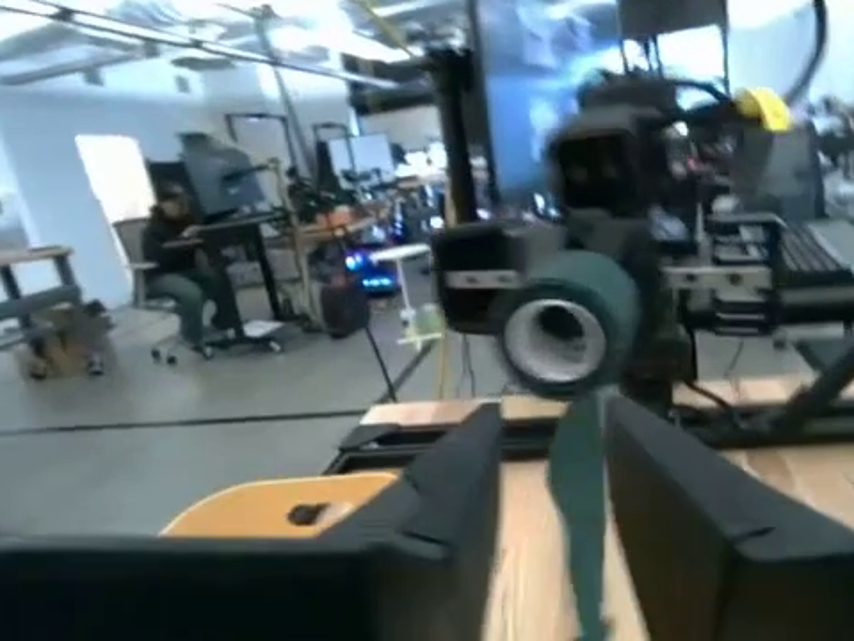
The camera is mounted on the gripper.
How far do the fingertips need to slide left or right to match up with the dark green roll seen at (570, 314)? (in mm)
Right 14mm
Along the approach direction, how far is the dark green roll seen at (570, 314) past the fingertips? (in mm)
113mm
